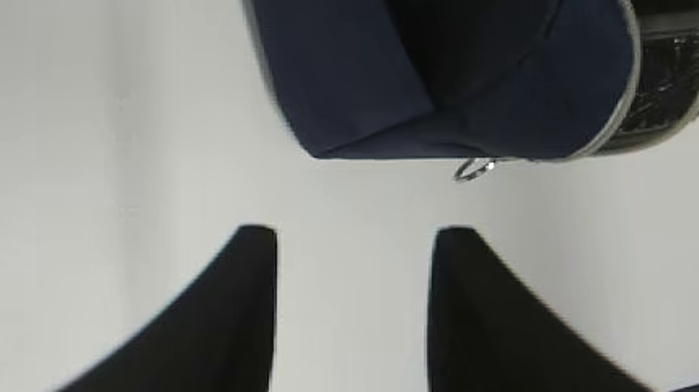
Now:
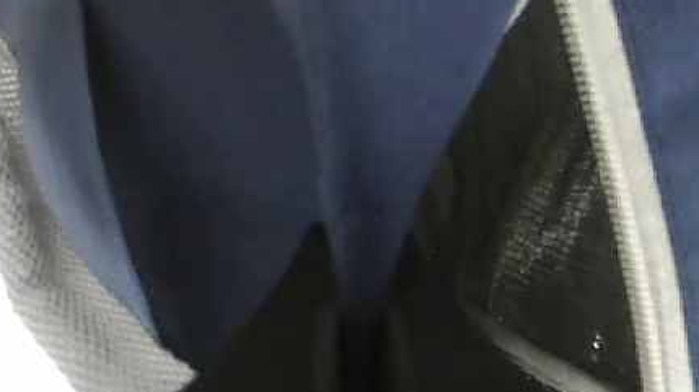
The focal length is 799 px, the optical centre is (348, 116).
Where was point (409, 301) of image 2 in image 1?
on the gripper
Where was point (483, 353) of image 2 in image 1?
on the gripper
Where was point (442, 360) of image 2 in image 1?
on the gripper
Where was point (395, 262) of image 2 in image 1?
on the gripper
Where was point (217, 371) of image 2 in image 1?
on the gripper
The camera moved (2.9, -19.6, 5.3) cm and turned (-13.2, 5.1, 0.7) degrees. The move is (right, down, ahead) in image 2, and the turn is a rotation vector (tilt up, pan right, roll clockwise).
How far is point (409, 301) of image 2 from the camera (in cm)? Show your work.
In image 1: it moves with the camera, so can't triangulate
Estimated depth ≈ 9.3 cm
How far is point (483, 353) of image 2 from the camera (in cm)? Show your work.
In image 1: it moves with the camera, so can't triangulate
Estimated depth ≈ 8.2 cm
